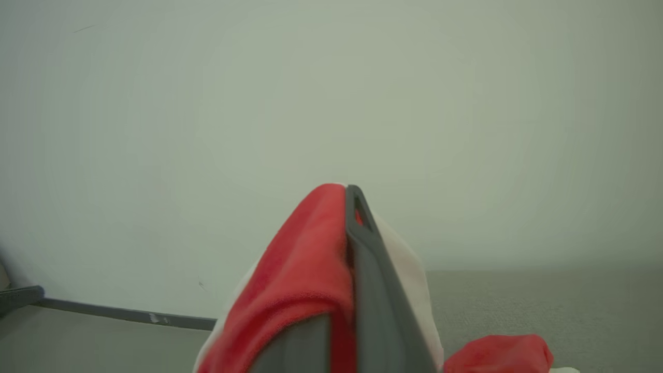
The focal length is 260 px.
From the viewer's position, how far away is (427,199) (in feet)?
1.682

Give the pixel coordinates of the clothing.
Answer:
(300, 269)

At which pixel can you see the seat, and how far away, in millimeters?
(543, 300), 348 millimeters

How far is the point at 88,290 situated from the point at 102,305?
0.231ft

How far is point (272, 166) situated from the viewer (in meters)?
0.543

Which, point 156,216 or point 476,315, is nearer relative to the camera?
point 476,315

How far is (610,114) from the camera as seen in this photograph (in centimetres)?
40.3

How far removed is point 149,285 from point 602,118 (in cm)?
113.3

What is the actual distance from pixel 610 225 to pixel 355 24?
1.977 ft

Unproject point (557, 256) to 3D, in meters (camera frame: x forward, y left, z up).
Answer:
(0.511, -0.463, -0.147)

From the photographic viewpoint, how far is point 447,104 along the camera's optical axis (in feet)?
1.446

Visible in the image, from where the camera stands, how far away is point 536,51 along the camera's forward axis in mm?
389

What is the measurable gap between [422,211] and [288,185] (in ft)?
0.937

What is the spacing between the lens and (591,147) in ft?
1.401

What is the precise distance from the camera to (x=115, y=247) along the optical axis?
28.27 inches

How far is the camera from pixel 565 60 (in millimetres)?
386

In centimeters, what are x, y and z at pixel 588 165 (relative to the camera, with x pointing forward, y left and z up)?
(43.8, -45.3, 3.5)

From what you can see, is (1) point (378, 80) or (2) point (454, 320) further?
(1) point (378, 80)

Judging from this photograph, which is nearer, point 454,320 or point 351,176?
point 454,320
